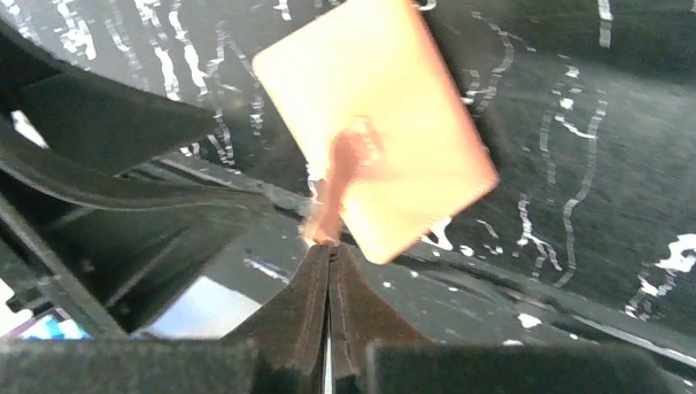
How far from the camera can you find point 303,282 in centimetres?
10.9

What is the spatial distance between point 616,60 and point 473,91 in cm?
6.0

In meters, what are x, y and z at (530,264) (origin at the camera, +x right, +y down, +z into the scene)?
(0.096, 0.036, 0.264)

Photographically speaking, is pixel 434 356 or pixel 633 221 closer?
pixel 434 356

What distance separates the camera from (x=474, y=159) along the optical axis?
0.233 m

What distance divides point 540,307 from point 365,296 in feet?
0.697

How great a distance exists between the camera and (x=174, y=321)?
660 millimetres

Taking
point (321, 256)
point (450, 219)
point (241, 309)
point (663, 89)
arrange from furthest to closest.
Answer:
point (241, 309) > point (450, 219) > point (663, 89) > point (321, 256)

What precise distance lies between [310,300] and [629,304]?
20.6cm

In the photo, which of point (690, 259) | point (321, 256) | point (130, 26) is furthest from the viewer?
point (130, 26)

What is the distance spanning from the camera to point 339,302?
0.097 meters

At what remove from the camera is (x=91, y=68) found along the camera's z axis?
16.89 inches

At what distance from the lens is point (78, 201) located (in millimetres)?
148

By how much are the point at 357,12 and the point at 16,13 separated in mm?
412

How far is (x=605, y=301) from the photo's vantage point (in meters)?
0.250

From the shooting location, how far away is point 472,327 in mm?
322

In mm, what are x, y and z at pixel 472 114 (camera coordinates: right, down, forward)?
(59, -39, 237)

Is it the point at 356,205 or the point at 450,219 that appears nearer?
the point at 356,205

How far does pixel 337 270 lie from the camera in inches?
4.69

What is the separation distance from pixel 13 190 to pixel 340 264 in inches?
3.89

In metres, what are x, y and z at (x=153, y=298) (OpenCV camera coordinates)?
(-0.078, 0.041, 0.198)

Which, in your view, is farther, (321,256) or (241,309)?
(241,309)

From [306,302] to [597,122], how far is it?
0.535ft
